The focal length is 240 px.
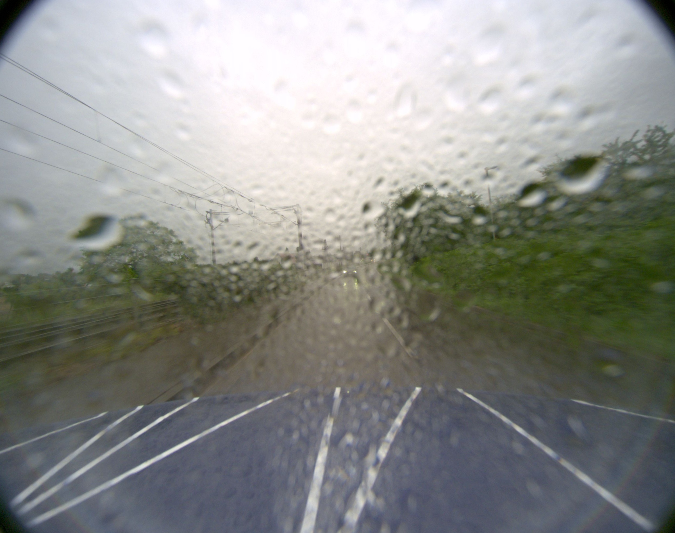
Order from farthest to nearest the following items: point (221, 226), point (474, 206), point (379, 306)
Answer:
point (474, 206)
point (221, 226)
point (379, 306)

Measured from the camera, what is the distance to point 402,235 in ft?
80.2

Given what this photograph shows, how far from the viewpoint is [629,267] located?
477 cm

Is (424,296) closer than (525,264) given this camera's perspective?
No

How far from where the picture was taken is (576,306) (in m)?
5.18

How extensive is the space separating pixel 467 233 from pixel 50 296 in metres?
36.4

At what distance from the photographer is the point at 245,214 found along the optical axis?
17.0 m

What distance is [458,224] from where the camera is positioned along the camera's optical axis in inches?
973

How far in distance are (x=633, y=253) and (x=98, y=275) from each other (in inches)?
1608

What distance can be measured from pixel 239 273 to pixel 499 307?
28.4 ft

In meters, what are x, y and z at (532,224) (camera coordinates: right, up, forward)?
(12.53, 2.85, 15.35)

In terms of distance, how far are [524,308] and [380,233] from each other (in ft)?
70.3

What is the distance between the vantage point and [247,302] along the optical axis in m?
8.94

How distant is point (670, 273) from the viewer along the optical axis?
424 cm

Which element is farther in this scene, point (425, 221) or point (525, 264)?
point (425, 221)

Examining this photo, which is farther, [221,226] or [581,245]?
[221,226]

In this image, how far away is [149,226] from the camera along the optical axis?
31.0 meters

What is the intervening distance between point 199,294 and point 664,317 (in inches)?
376

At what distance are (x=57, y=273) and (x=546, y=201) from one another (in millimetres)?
49162

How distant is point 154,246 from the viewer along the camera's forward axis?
30.4m

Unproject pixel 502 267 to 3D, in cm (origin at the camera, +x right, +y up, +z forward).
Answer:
(590, 5, 853)

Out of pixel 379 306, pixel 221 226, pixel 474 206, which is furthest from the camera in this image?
pixel 474 206

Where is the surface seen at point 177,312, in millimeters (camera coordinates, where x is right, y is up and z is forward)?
(-4073, -1087, 5988)
